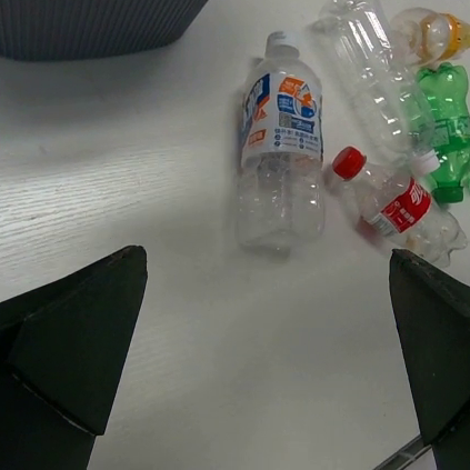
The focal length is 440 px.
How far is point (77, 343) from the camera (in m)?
0.101
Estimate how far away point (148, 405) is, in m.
0.318
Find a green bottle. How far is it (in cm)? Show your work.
Location: (443, 86)
Endpoints: (440, 64), (459, 202)
Size in pixels = √((459 − 440)² + (202 − 64)²) = 139 px
Physical size ≈ 16.1 cm
Distance from the camera = focal length × physical size / size in pixels = 440 × 16.1 / 139 = 51.0 cm
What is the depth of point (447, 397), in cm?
9.6
